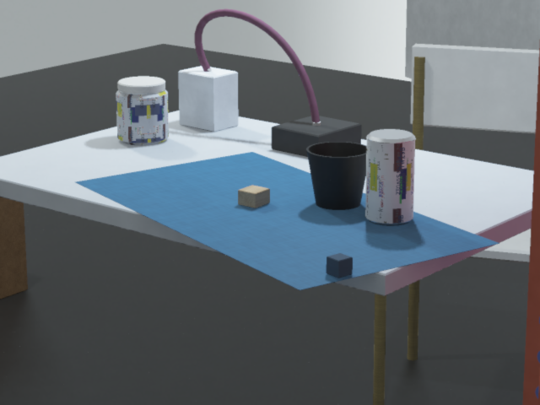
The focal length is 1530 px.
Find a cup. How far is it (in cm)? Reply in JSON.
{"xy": [337, 174], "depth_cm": 213.6}
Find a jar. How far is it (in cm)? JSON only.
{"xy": [142, 110], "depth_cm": 250.1}
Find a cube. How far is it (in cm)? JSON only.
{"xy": [339, 265], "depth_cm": 187.4}
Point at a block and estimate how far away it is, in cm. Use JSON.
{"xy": [253, 197], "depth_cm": 216.6}
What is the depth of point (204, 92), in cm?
260.4
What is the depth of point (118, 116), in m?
2.527
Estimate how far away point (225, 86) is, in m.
2.610
